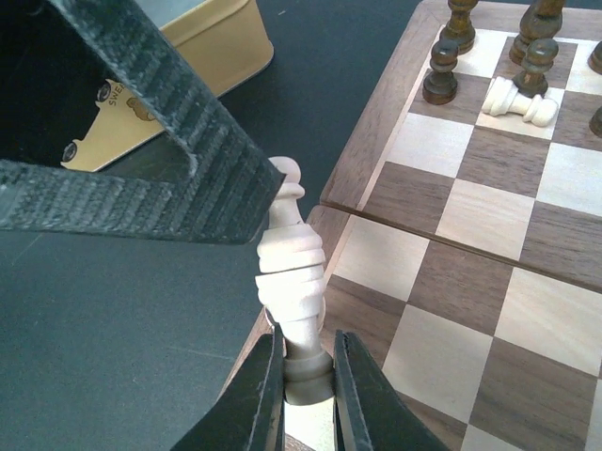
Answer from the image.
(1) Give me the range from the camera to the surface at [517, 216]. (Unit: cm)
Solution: About 14.2 cm
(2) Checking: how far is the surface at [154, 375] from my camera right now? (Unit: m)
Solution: About 0.173 m
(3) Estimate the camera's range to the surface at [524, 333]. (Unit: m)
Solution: About 0.124 m
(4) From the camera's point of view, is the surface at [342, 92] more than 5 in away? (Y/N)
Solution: Y
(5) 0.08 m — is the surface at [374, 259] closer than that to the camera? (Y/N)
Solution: N
